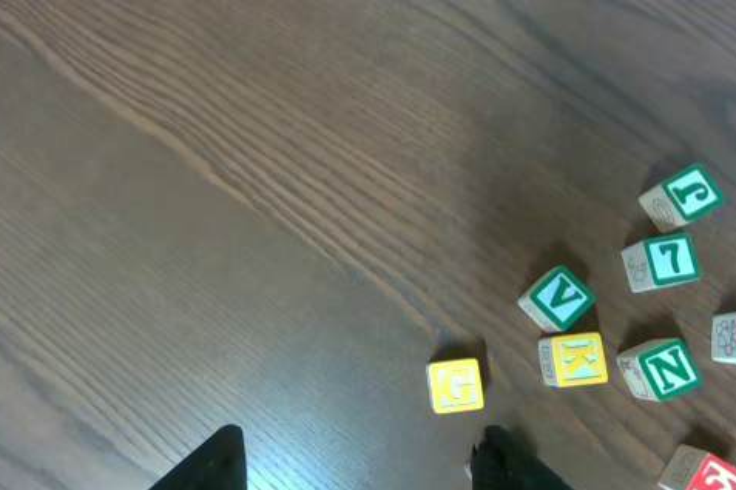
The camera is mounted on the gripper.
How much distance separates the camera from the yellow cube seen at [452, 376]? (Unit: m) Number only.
0.304
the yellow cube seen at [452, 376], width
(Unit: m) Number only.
0.032
